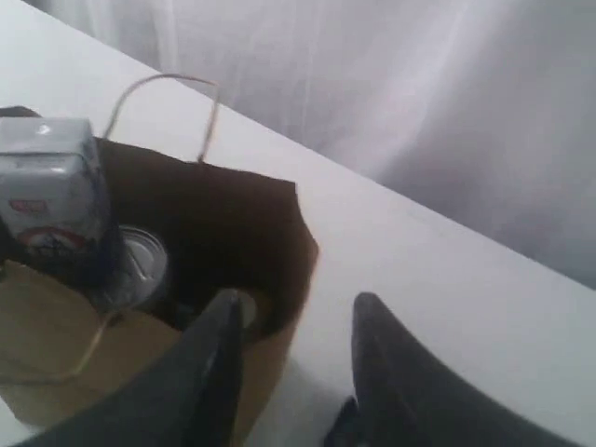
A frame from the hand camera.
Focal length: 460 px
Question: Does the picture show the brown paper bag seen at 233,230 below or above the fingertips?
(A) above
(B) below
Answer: A

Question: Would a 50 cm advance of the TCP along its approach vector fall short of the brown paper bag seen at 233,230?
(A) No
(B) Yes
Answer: A

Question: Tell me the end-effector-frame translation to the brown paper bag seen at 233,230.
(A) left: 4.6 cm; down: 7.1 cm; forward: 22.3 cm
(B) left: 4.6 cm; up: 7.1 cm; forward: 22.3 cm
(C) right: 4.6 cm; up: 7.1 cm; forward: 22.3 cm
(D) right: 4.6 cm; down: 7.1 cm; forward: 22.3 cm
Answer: A

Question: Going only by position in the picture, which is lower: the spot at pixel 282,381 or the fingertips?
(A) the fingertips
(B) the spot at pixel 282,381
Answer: B

